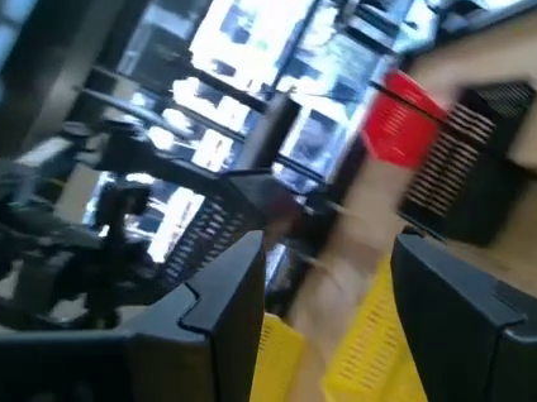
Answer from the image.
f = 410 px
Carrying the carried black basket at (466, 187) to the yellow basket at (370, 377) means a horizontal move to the left in the frame.
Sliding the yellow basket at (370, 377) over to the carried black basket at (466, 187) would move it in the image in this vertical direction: up.
